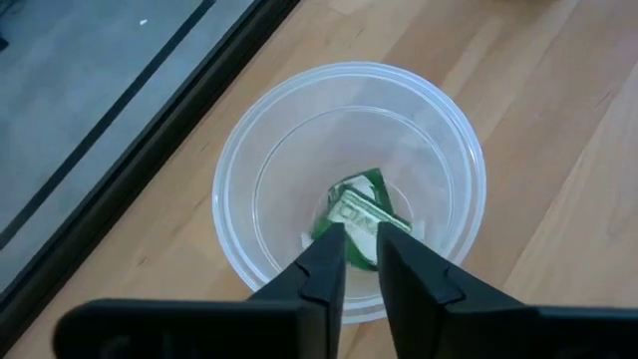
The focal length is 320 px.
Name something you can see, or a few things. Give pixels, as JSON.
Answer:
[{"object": "green sachet", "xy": [351, 221]}, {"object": "clear plastic cup", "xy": [438, 150]}]

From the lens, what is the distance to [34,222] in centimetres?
130.5

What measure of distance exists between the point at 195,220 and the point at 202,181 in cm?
2.9

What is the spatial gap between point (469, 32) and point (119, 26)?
1.962 metres

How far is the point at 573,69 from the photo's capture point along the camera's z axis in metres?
0.205

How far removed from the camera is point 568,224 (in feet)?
0.578

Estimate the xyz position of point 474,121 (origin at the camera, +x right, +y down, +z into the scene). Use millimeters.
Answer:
(99, -40, 208)

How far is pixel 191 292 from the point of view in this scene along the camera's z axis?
212 millimetres

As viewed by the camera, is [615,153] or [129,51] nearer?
[615,153]

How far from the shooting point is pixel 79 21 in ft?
5.719

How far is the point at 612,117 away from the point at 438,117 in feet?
0.459

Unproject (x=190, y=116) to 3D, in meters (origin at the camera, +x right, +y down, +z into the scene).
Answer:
(-0.102, -0.052, 0.251)

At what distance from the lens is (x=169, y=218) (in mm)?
234

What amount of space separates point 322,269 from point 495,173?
0.537ft

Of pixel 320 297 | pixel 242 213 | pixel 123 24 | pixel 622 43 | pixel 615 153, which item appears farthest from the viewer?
pixel 123 24

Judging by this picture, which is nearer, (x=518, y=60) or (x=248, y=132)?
(x=248, y=132)

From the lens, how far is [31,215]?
1323 millimetres

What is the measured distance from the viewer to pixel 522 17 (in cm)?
22.6
